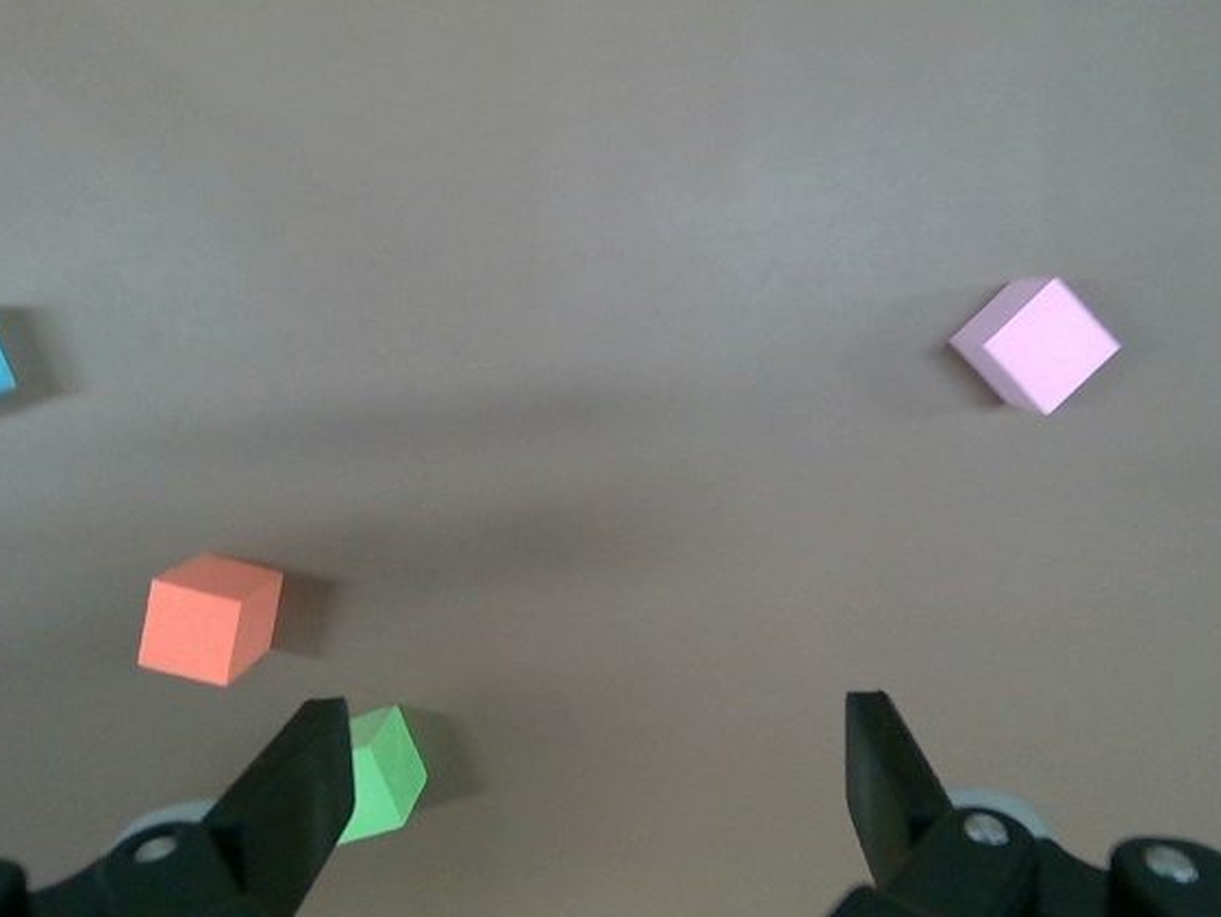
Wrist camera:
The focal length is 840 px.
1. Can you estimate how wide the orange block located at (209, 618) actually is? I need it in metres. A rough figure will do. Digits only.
0.08
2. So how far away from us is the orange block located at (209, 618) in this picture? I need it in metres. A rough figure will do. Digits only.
0.54
